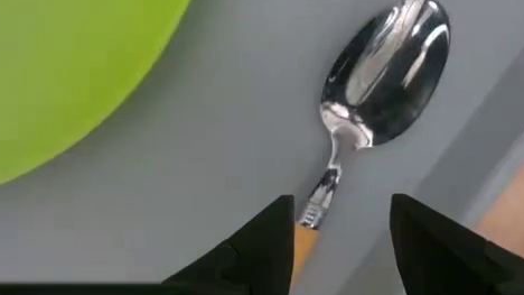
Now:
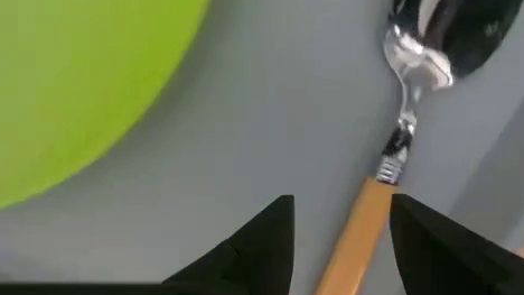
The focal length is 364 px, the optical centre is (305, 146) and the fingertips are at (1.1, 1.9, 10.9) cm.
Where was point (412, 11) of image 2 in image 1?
[344, 82]
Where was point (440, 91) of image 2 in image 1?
[363, 151]
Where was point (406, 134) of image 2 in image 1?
[332, 182]
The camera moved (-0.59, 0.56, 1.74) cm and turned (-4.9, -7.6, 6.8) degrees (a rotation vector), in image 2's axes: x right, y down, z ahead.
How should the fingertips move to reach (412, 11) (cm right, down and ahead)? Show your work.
Same point in image 1: (344, 82)
Lens distortion: small
Corrected for the turn = (344, 82) rotated by (4.9, 7.6, -6.8) degrees = (385, 40)
Parallax in y = 40 - 11 = 29 px
Pixels from centre = 40 - 146 = -106 px
Depth = (focal length * move down - pixels from centre * move ahead) / parallax = (364 * 0.56 - (-106) * 1.74) / 29 = (203.84 - (-184.44)) / 29 = 388.28 / 29 = 13.4 cm
Right of the camera = (x - centre x) * depth / focal length = (412 - 305) * 13.4 / 364 = 3.9 cm
Down from the camera = (y - centre y) * depth / focal length = (11 - 146) * 13.4 / 364 = -5.0 cm
From the fingertips = (right, down, depth) - fingertips = (3.9, -5.0, 13.4) - (1.1, 1.9, 10.9) = (2.8, -6.9, 2.5) cm
Is that point where the fingertips would close? no
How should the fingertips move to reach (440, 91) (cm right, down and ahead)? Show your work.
Same point in image 1: (363, 151)
Lens distortion: small
Corrected for the turn = (363, 151) rotated by (4.9, 7.6, -6.8) degrees = (412, 109)
Parallax in x = 412 - 440 = -28 px
Pixels from centre = 412 - 305 = 107 px
Depth = (focal length * move right - pixels from centre * move ahead) / parallax = (364 * (-0.59) - 107 * 1.74) / (-28) = (-214.76 - 186.18) / (-28) = -400.94 / (-28) = 14.3 cm
Right of the camera = (x - centre x) * depth / focal length = (440 - 305) * 14.3 / 364 = 5.3 cm
Down from the camera = (y - centre y) * depth / focal length = (91 - 146) * 14.3 / 364 = -2.2 cm
From the fingertips = (right, down, depth) - fingertips = (5.3, -2.2, 14.3) - (1.1, 1.9, 10.9) = (4.2, -4.1, 3.4) cm
Is that point where the fingertips would close? no
